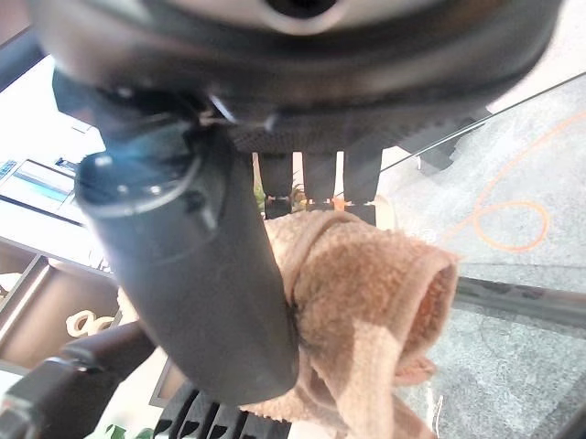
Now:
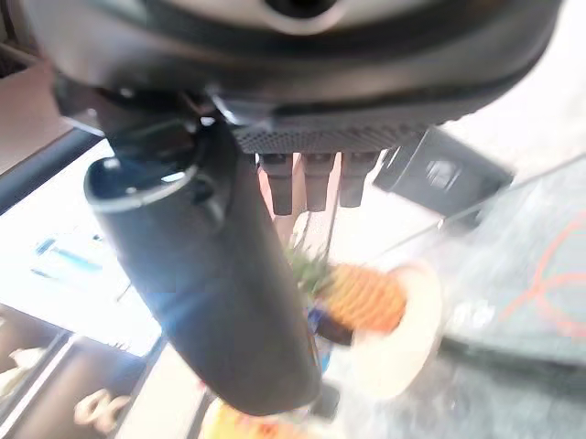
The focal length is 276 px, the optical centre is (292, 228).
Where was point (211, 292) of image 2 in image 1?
moved
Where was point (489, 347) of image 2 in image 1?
hidden
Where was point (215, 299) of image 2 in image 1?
moved
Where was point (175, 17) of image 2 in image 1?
on the gripper
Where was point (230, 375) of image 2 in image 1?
on the gripper
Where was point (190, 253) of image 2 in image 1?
moved
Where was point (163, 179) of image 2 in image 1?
moved
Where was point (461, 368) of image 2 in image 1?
hidden
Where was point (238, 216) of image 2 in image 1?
on the gripper
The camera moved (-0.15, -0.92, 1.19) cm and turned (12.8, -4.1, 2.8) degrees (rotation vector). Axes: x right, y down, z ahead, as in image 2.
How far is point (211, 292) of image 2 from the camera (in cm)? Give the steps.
In image 1: it moved, so can't triangulate
Estimated depth: about 6.6 cm
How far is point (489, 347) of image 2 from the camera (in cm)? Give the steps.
In image 1: hidden, so can't triangulate
Estimated depth: about 27.7 cm
